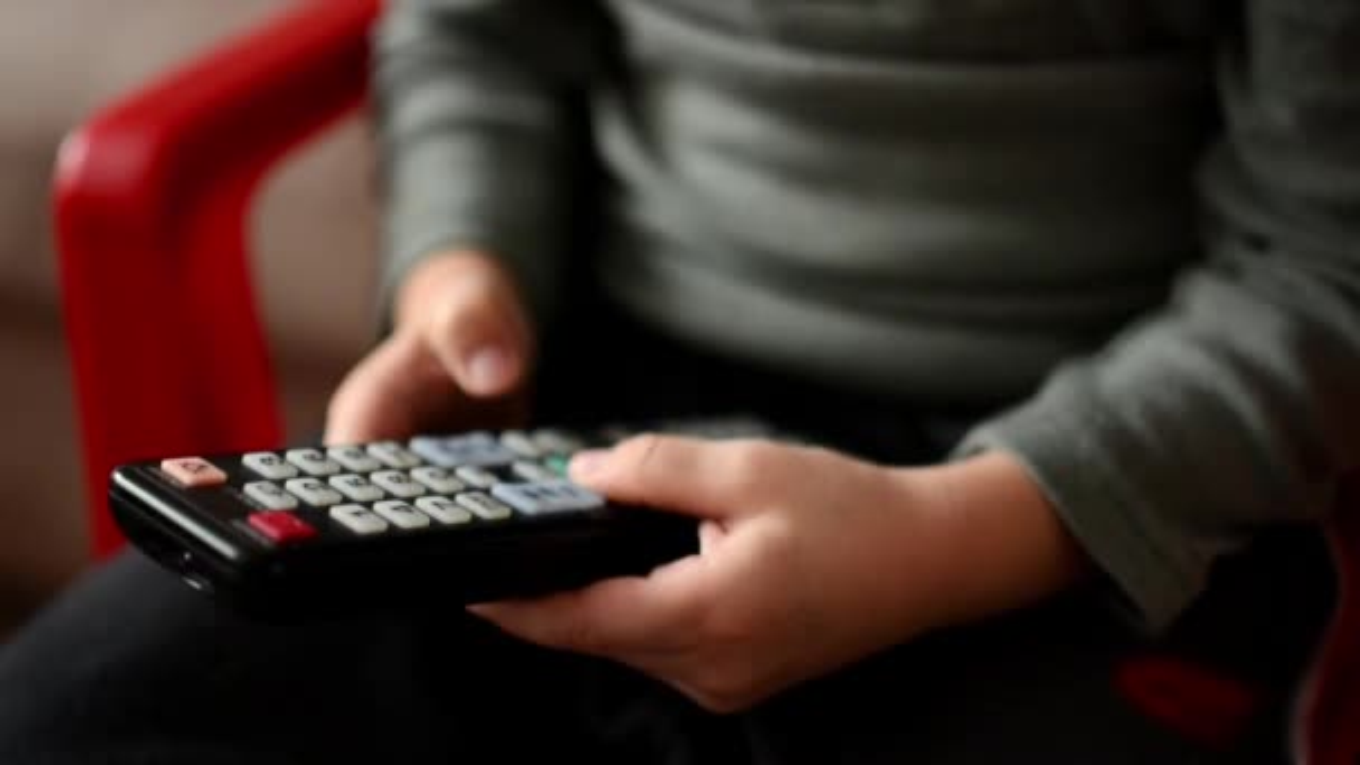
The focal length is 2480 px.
**Question:** I'd like the distance from the camera to the remote control at pixel x=399, y=517. I need it in centimetres. Leave out the unit.
**Answer:** 47.7

